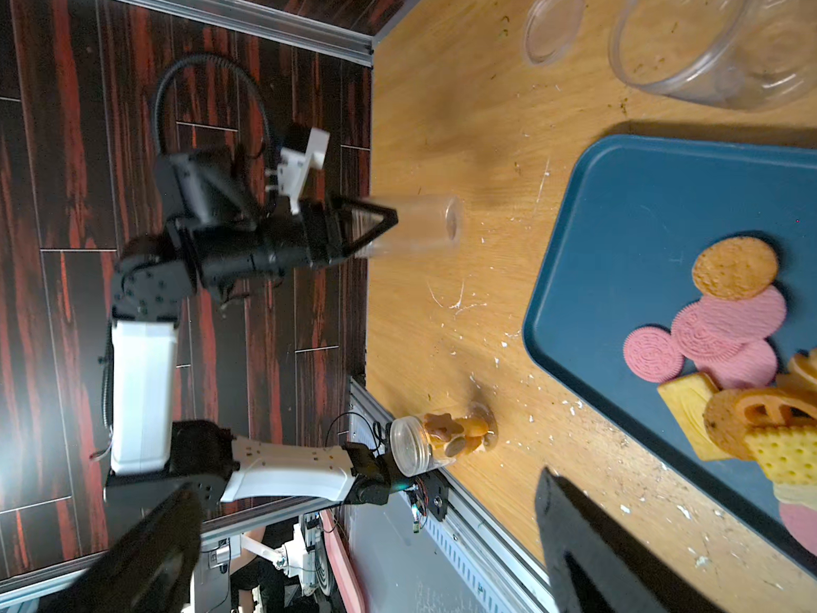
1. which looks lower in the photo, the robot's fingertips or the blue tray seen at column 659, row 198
the robot's fingertips
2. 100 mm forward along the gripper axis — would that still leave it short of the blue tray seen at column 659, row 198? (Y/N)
Y
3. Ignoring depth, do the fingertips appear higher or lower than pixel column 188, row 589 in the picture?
higher
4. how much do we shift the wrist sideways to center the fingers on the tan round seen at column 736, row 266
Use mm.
253 to the right
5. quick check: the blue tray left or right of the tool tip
right
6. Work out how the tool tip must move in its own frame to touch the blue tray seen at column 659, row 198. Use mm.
236 to the right / 27 up / 230 forward
